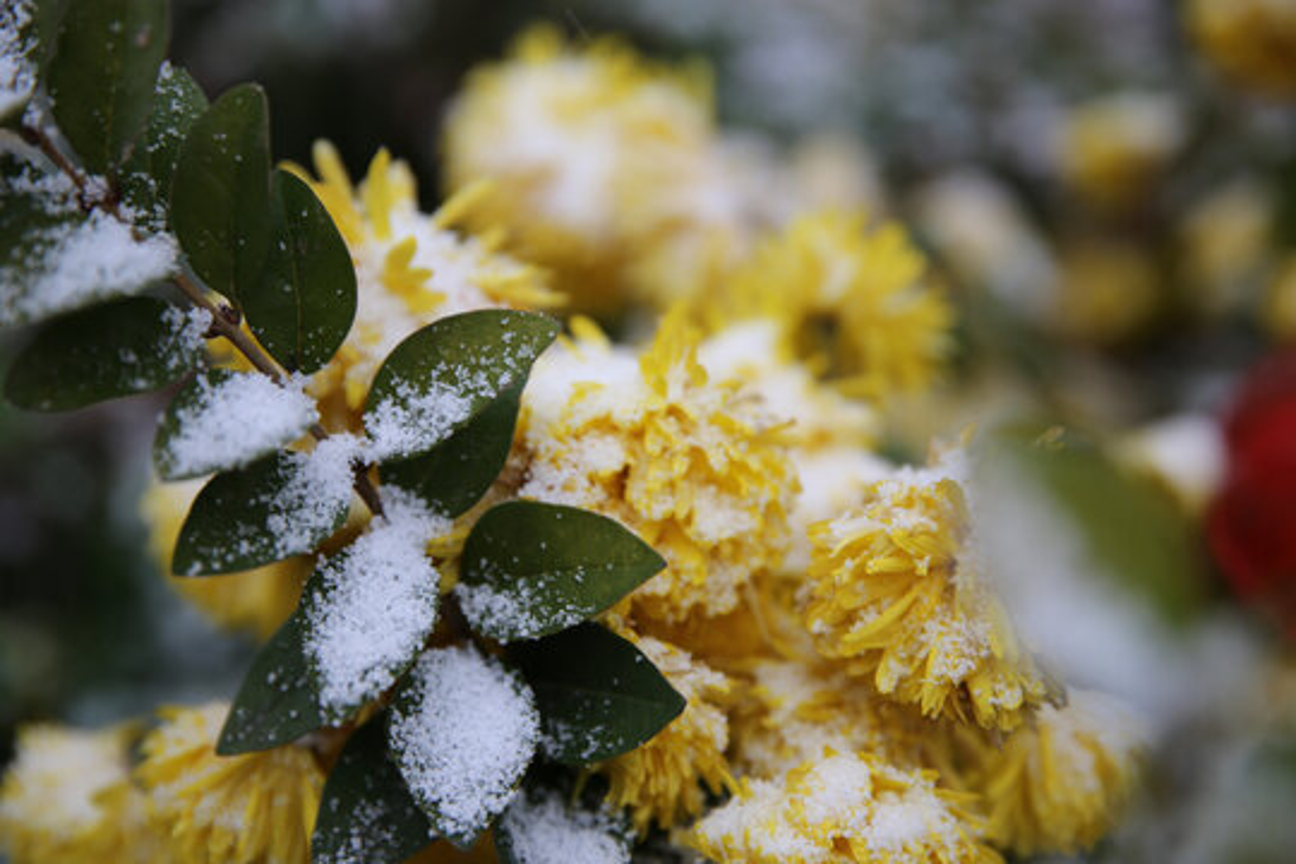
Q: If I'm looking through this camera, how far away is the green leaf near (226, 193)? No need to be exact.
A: 6 in
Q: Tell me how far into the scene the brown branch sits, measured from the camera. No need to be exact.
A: 6 in
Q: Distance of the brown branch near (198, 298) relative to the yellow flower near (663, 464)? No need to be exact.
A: 2 in
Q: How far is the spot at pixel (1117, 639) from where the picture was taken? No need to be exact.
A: 5 in
